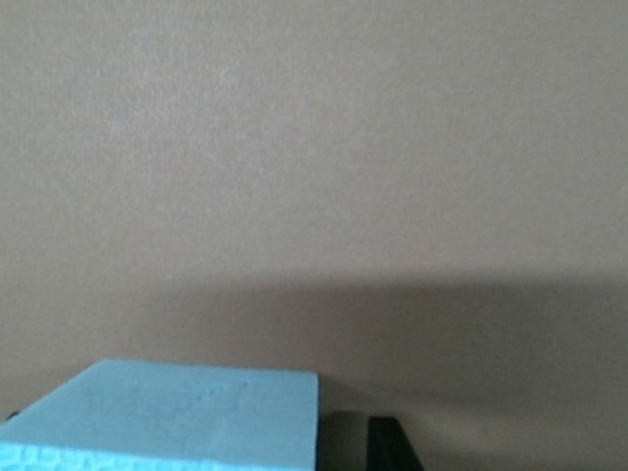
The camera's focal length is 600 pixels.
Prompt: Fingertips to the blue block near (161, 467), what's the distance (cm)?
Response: It measures 6.7 centimetres.

